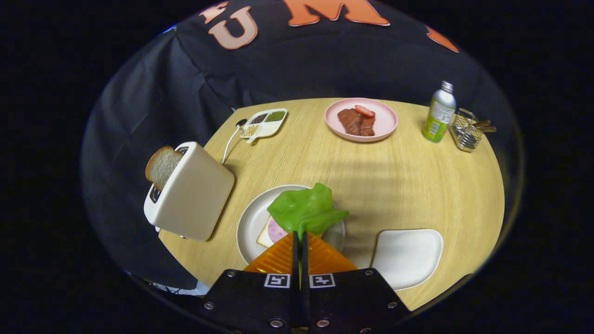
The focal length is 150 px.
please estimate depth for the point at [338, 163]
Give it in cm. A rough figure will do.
32cm
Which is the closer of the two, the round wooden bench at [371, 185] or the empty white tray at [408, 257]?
The empty white tray
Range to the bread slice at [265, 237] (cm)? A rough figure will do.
24cm
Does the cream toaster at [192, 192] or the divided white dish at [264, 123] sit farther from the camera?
The divided white dish
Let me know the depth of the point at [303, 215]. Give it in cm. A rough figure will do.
16cm
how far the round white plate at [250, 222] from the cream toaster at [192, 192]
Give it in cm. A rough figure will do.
13cm
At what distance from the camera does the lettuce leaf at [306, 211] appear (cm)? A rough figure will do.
16cm
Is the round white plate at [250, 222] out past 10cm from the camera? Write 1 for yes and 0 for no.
1
